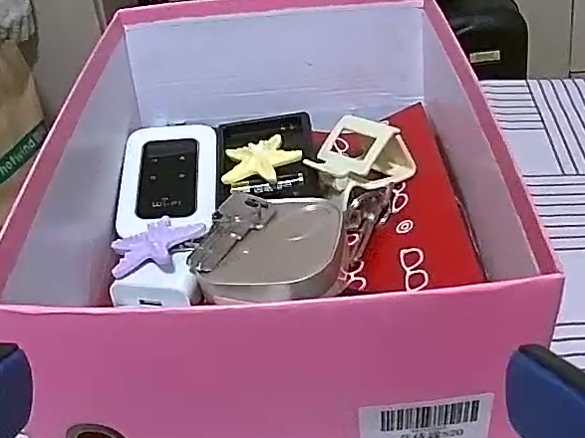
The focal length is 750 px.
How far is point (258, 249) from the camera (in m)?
0.372
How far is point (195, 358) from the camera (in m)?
0.247
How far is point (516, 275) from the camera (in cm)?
28.1
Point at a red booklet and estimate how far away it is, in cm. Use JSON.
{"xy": [426, 219], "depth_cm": 39.4}
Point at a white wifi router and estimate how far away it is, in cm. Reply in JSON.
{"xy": [158, 181], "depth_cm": 45.6}
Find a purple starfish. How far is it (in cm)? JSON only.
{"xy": [143, 251], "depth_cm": 38.6}
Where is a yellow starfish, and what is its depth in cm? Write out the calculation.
Pixel: (264, 157)
Edges: (223, 175), (299, 151)
Span in pixels = sqrt((299 - 223)^2 + (175 - 151)^2) = 80 px
True span: about 4.8 cm
Depth = focal length * true span / span in pixels = 750 * 4.8 / 80 = 45.0 cm
